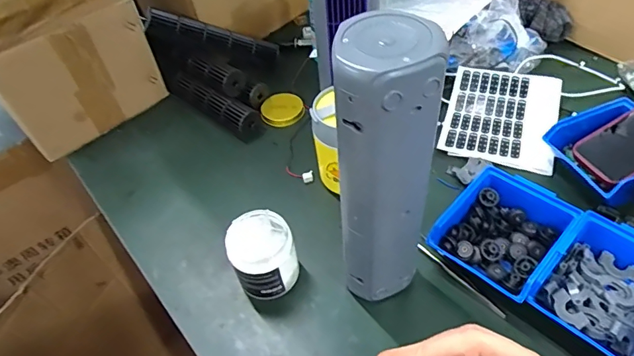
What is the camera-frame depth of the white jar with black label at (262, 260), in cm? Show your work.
Edge pixels: (262, 209), (262, 300)
Physical size across the line of sight ≈ 10.6 cm
Size in pixels = 300 − 209 = 91 px
Focal length ≈ 450 px
Distance from the camera = focal length × physical size / size in pixels = 450 × 10.6 / 91 = 52.4 cm
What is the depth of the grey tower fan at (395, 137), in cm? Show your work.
Edge pixels: (390, 10), (388, 297)
Physical size across the line of sight ≈ 26.4 cm
Size in pixels = √((390 − 388)² + (297 − 10)²) = 287 px
Distance from the camera = focal length × physical size / size in pixels = 450 × 26.4 / 287 = 41.4 cm
